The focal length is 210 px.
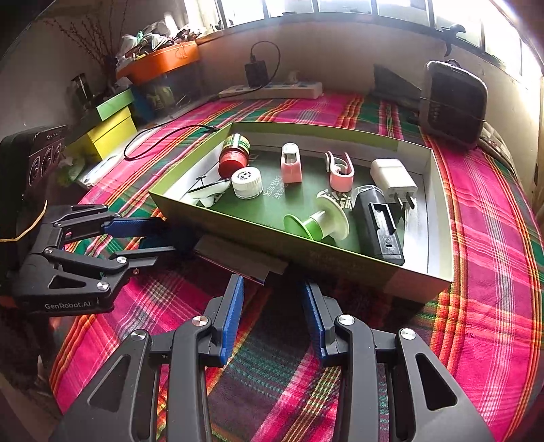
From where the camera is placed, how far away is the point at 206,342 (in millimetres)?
68

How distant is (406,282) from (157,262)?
0.16m

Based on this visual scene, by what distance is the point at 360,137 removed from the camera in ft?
0.63

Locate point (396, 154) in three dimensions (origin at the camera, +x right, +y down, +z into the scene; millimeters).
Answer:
(128, -70, 181)

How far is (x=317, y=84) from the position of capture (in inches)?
15.45

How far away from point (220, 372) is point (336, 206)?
0.12 metres

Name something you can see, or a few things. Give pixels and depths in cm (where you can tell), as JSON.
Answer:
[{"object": "power strip", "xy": [272, 89], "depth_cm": 40.8}, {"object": "grey boxy appliance", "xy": [452, 101]}, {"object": "orange tray", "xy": [158, 61]}, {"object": "flat grey card", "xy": [237, 258], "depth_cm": 14.6}]

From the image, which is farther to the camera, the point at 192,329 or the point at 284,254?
the point at 284,254

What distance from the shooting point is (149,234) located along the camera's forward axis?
16.9 centimetres

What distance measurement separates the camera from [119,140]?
1.416ft

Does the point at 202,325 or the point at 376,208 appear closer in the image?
the point at 202,325

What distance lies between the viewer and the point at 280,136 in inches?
9.21

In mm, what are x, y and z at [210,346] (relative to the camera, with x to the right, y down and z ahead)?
(-23, 47, 66)

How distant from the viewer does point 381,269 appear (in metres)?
0.10

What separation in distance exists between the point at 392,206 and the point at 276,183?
0.11m

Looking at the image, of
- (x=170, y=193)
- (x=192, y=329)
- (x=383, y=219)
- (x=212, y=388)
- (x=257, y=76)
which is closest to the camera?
(x=192, y=329)

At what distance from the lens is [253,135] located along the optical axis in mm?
251

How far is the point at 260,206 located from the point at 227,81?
1.867 ft
